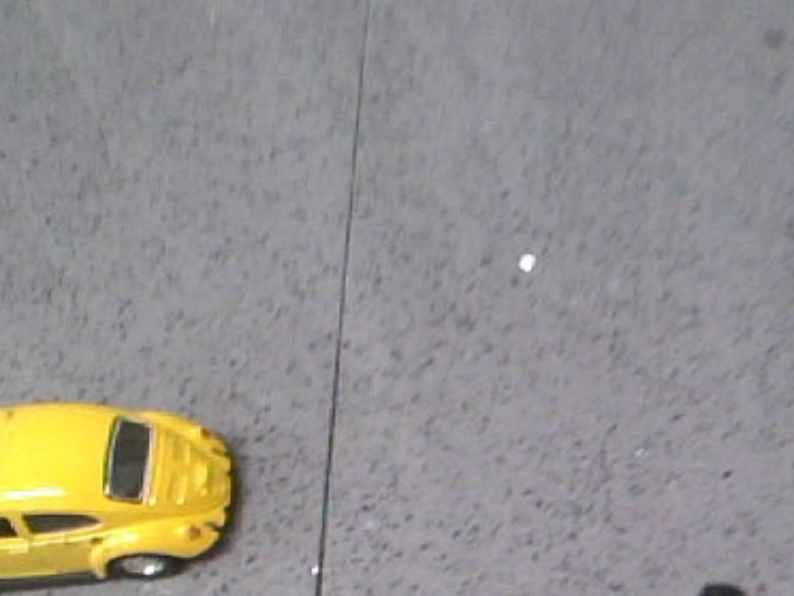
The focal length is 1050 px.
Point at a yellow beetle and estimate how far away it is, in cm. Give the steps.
Location: (37, 490)
Opposite edges: (27, 407), (43, 575)
Size in the image = sqrt((43 - 27)^2 + (575 - 407)^2) = 169 px
True size: about 4.7 cm
Distance from the camera = focal length * true size / size in the image = 1050 * 4.7 / 169 = 29.2 cm
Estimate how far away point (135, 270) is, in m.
0.377
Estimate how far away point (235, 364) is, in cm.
35.1
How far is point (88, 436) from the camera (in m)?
0.293
